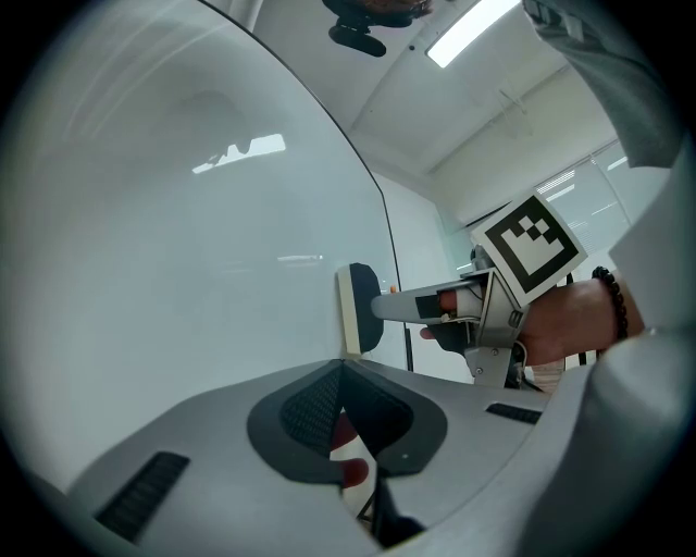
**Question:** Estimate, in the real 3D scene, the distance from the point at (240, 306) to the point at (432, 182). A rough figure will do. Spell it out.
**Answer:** Three hundred thirty-six centimetres.

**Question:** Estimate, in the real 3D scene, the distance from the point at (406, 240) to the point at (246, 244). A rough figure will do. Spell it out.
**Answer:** One hundred thirty-three centimetres.

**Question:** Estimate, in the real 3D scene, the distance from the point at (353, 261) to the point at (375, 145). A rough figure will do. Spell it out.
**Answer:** Two hundred forty-three centimetres.

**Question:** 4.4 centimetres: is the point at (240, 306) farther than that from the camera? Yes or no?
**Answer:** Yes.

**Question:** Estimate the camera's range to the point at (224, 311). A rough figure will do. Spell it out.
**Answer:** Nine centimetres.

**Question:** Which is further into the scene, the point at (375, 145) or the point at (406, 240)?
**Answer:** The point at (375, 145).

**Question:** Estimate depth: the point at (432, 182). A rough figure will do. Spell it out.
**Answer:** Two hundred forty-nine centimetres.

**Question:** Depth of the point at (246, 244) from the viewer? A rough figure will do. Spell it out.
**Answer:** Eleven centimetres.

